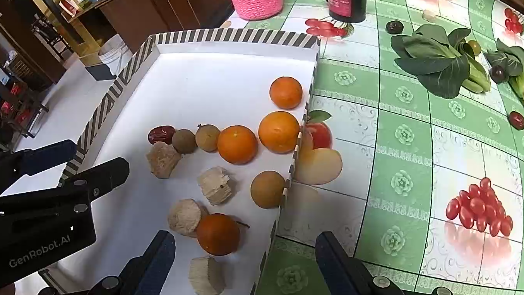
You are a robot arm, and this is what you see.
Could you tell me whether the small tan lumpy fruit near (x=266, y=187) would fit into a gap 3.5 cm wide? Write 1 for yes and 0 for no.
1

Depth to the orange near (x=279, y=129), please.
17.9 cm

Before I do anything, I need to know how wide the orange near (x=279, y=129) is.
3.1 cm

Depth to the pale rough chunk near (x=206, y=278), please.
14.8 cm

